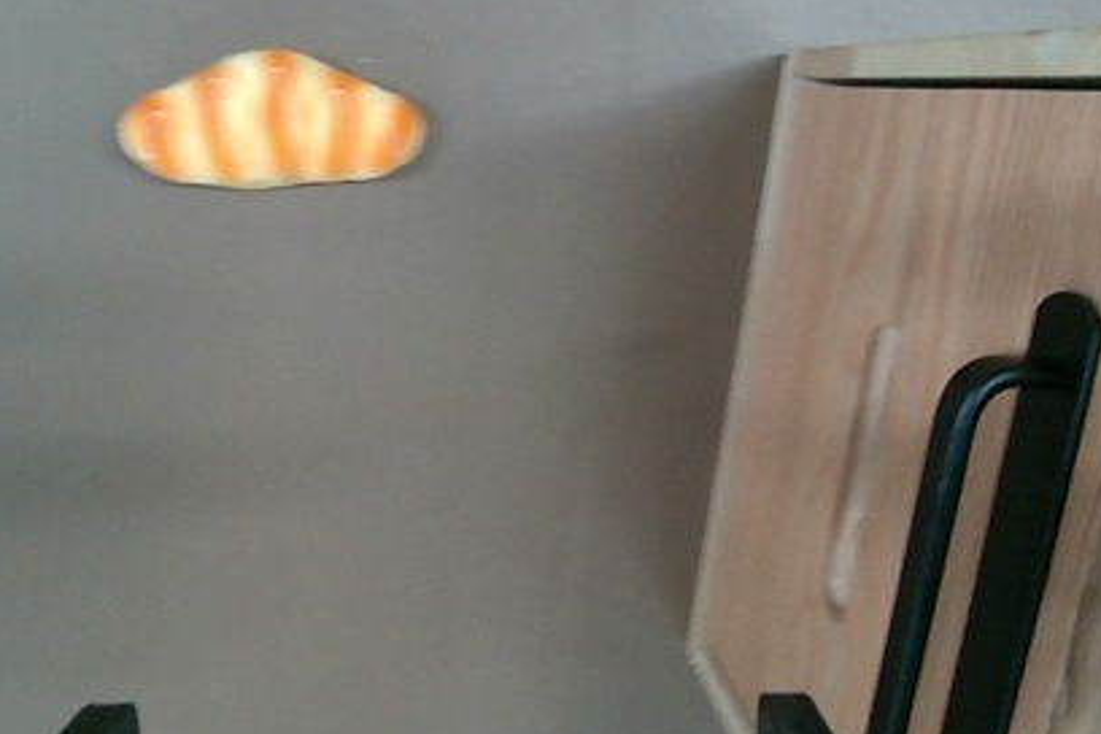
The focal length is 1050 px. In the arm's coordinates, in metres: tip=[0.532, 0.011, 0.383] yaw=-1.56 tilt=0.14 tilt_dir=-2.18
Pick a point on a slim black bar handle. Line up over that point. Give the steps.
Slim black bar handle: pixel (1056, 376)
Where the gripper would land: (407, 254)
Gap right in the image ≈ 0.177 m
Gap up in the image ≈ 0.005 m (measured in the arm's xy plane; from this camera angle, the point appears below the landing spot)
Image right, in the arm's axes = (cos(yaw), sin(yaw)) = (cos(-1.56), sin(-1.56)) = (0.011, -1.000)
Image up, in the arm's axes = (-sin(yaw), cos(yaw)) = (1.000, 0.011)
Move = gap right × image right + gap up × image up = 0.177 × (0.011, -1.000) + 0.005 × (1.000, 0.011) = (0.007, -0.177) m
New position = tip + move = (0.532, 0.011) + (0.007, -0.177) = (0.539, -0.166) m
Distance to move = √(0.007² + (-0.177)²) = 0.177 m
Lined up already (within 0.02 m)? 0.177 ≥ 0.02, so no
